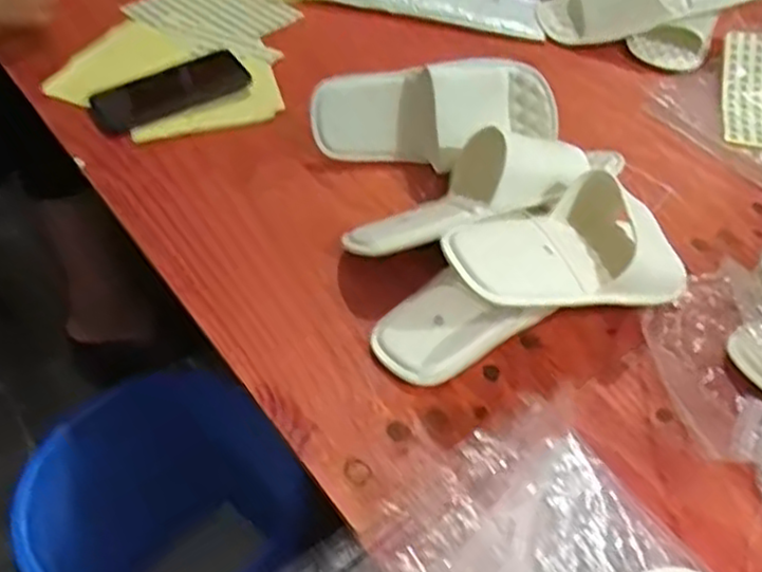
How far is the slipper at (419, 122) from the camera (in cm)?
72.9
